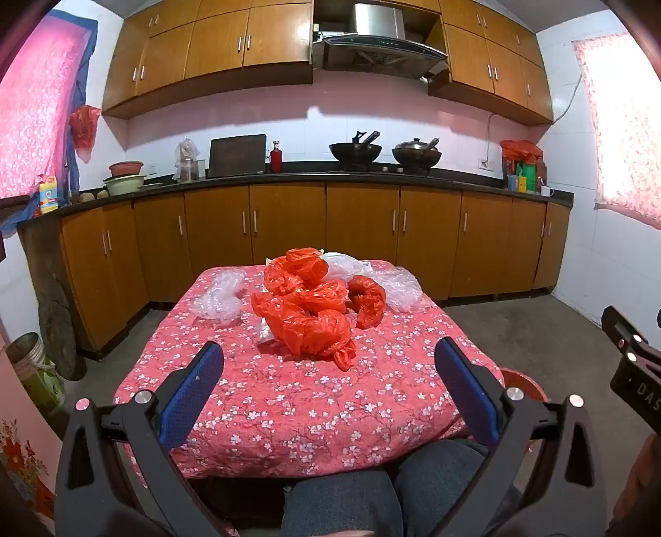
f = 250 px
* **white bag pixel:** column 345, row 264
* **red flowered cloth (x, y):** column 289, row 397
